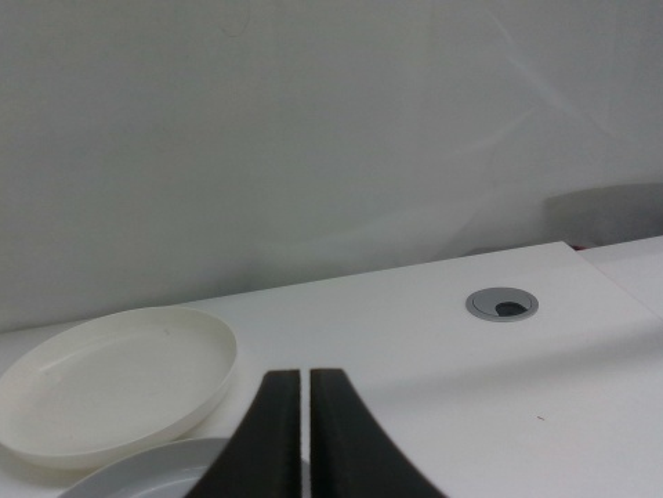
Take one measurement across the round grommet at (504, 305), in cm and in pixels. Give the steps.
Real size ≈ 5.6 cm
Opposite edges: (466, 305), (537, 305)
Size in the image = 537 − 466 = 71 px
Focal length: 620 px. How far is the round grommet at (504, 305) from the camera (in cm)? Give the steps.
Distance = focal length × real size / size in the image = 620 × 5.6 / 71 = 48.9 cm
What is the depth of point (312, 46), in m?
0.543
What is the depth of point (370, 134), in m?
0.585
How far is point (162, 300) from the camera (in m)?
0.615
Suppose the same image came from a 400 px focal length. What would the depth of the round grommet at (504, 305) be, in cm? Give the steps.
Distance = focal length × real size / size in the image = 400 × 5.6 / 71 = 31.5 cm
